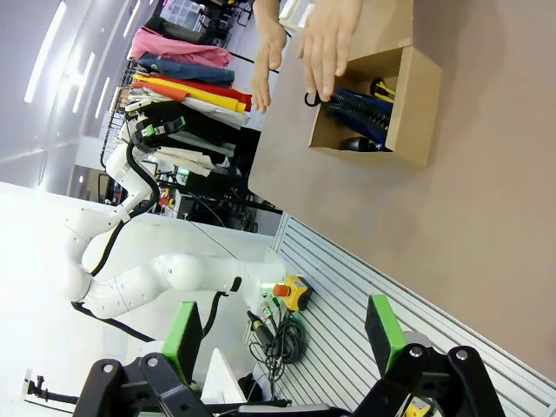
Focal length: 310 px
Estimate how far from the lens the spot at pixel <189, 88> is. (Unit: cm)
About 178.4 cm
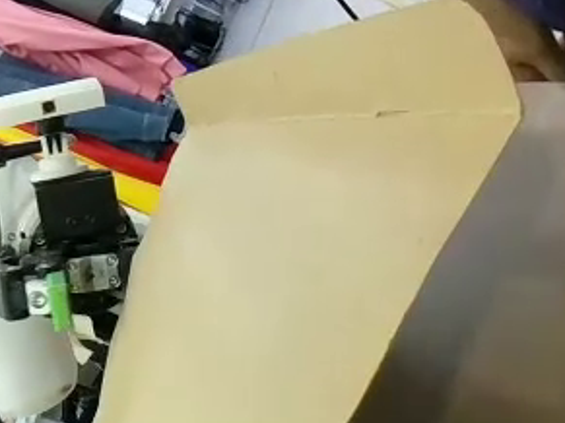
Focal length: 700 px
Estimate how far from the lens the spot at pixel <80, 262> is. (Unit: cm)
About 39.8 cm
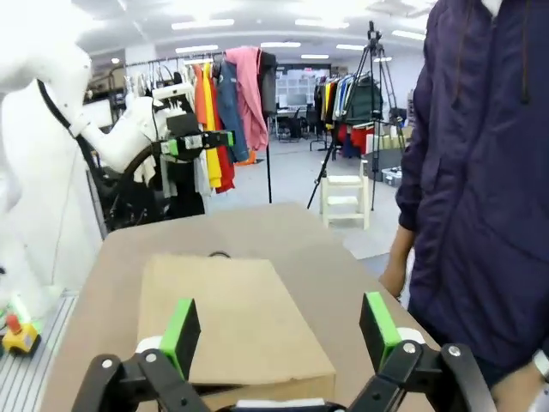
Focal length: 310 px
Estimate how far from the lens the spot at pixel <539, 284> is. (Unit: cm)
About 29.3 cm
